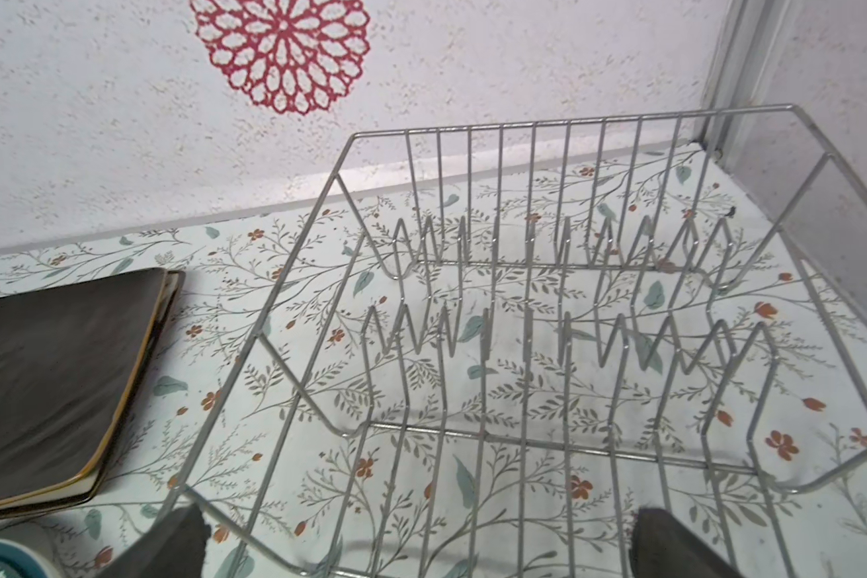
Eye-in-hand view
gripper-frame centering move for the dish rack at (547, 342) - 102 mm to the right; 109 mm down
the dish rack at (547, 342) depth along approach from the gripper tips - 228 mm
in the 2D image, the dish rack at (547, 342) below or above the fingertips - above
